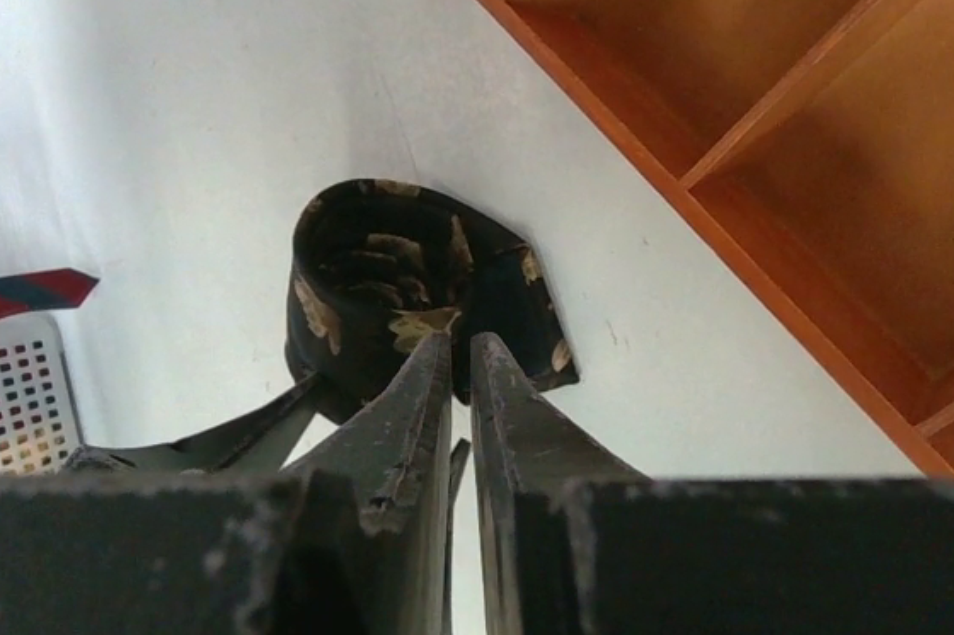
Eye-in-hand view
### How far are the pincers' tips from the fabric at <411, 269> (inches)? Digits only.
6.2

